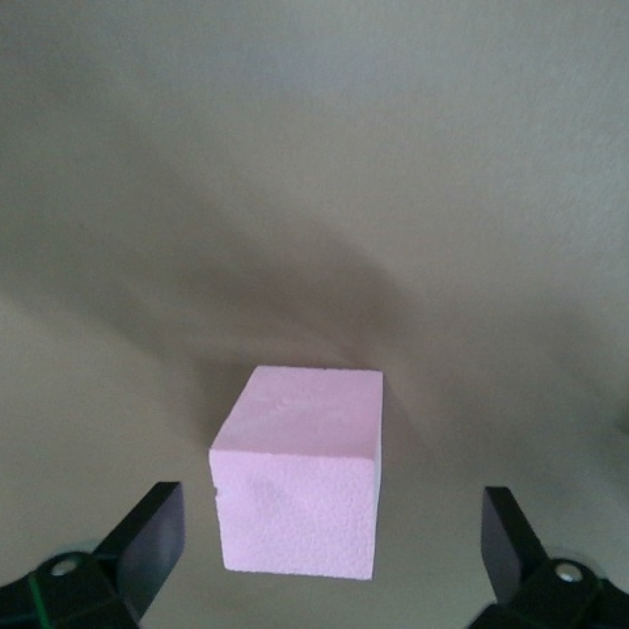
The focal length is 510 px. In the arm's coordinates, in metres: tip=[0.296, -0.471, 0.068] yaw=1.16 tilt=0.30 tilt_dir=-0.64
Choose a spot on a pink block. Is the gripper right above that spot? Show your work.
Pink block: pixel (296, 451)
Where the gripper would land: (338, 485)
Error right in the image ≈ -0.014 m
Error up in the image ≈ 0.012 m
Image right, in the arm's axes = (cos(yaw), sin(yaw)) = (cos(1.16), sin(1.16)) = (0.399, 0.917)
Image up, in the arm's axes = (-sin(yaw), cos(yaw)) = (-0.917, 0.399)
Move = error right · image right + error up · image up = -0.014 · (0.399, 0.917) + 0.012 · (-0.917, 0.399) = (-0.017, -0.008) m
Goal = tip + move = (0.296, -0.471) + (-0.017, -0.008) = (0.279, -0.479) m
Distance to move = √((-0.017)² + (-0.008)²) = 0.019 m
Lined up (within 0.02 m)? 0.019 < 0.02, so yes
